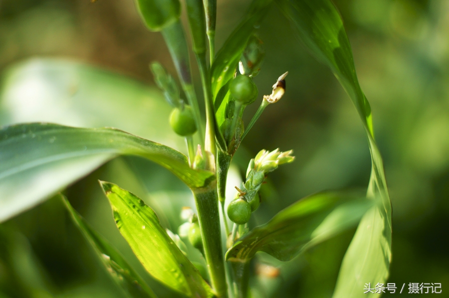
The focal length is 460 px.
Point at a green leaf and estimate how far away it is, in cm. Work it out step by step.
Location: (302, 226)
Endpoints: (226, 257), (371, 200)
Size in the image = √((371 - 226)² + (257 - 200)²) = 156 px
Real size ≈ 5.0 cm
Distance from the camera = focal length × real size / size in the image = 460 × 5.0 / 156 = 14.7 cm
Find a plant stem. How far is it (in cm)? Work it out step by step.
Location: (183, 67)
Endpoints: (171, 24), (203, 141)
Size in the image = √((203 - 171)² + (141 - 24)²) = 121 px
Real size ≈ 3.4 cm
Distance from the camera = focal length × real size / size in the image = 460 × 3.4 / 121 = 12.9 cm
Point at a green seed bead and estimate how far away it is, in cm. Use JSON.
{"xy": [183, 121], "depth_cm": 13.2}
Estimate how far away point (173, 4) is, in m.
0.118
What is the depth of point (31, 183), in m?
0.136
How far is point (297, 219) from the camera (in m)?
0.145
